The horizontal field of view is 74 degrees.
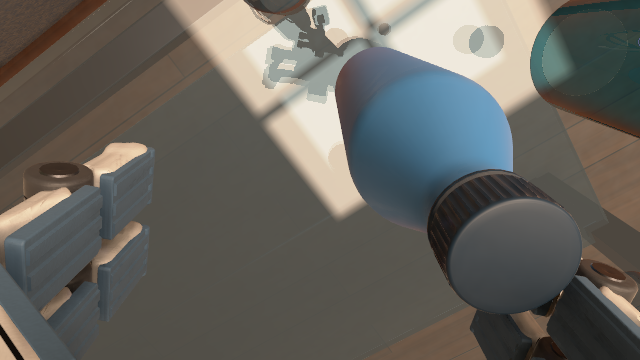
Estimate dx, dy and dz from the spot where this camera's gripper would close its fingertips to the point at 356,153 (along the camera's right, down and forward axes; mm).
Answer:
(13, -33, 21)

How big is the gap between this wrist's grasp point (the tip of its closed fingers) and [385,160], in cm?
3.6

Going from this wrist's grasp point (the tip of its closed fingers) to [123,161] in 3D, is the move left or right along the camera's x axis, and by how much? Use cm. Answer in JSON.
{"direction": "left", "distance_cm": 5.7}

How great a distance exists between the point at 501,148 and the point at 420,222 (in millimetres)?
36

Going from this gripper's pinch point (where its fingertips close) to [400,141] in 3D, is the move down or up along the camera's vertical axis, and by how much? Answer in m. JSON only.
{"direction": "up", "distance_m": 0.036}

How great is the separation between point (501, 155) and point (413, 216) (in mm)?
34

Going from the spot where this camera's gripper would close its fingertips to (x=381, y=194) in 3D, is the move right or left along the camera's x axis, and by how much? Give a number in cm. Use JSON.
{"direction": "right", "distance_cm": 2.1}

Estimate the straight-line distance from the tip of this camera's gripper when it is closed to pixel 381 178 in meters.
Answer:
0.03

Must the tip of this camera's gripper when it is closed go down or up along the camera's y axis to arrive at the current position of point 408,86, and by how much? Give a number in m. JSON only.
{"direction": "up", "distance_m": 0.058}

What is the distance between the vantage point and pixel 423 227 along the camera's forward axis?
0.14m

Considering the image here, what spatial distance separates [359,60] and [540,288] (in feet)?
0.69

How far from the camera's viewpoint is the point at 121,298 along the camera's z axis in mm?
130

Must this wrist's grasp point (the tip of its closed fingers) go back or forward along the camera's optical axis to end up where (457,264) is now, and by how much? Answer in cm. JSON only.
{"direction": "back", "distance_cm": 4.8}

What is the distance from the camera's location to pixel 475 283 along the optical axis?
0.10 meters

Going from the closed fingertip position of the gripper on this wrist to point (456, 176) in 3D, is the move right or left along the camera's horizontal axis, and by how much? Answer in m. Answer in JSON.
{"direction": "right", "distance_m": 0.037}

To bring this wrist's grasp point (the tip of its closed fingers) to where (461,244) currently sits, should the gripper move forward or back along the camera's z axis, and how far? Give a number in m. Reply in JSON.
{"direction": "back", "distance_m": 0.050}

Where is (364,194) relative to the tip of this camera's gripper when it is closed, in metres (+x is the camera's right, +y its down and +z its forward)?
(0.016, -0.017, 0.026)

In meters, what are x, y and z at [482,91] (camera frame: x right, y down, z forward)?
(0.062, -0.034, 0.161)

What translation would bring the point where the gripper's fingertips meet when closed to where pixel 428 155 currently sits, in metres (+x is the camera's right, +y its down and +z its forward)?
(0.032, -0.030, -0.014)

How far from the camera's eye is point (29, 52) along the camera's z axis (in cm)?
103.8
